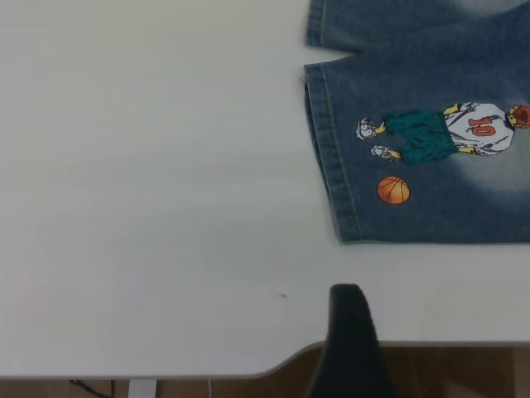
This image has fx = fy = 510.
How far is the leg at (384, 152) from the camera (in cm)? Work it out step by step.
Physical span ≈ 2.5 cm
Edges: (372, 148), (400, 157)
Span in the image = √((400 − 372)² + (157 − 148)²) = 29 px
Depth = focal length × physical span / span in the image = 510 × 2.5 / 29 = 44.0 cm
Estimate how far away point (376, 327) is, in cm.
38.1
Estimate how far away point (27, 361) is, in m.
0.36
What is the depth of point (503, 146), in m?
0.46
